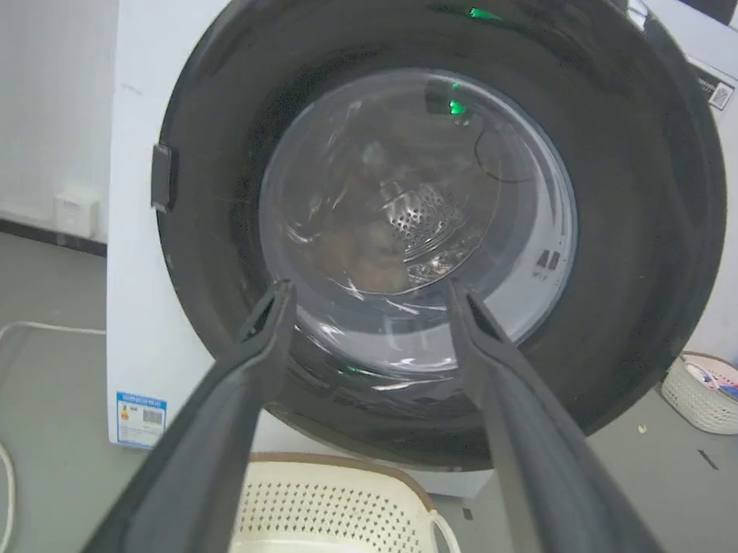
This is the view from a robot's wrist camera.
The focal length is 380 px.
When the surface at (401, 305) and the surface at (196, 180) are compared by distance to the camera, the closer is the surface at (196, 180).
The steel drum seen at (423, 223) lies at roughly 453 millimetres from the camera.
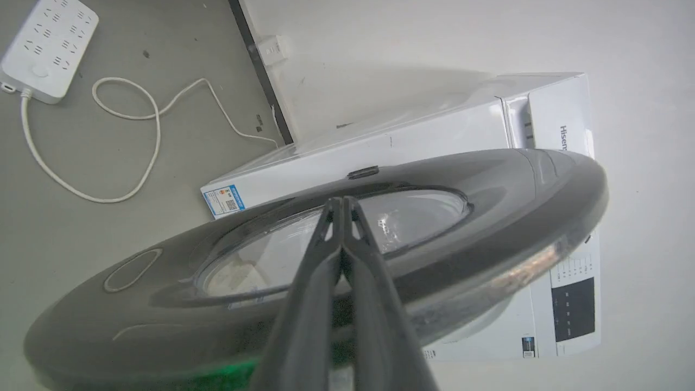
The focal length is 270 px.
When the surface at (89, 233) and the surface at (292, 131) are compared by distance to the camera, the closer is the surface at (89, 233).
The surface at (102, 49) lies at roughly 558 millimetres from the camera.
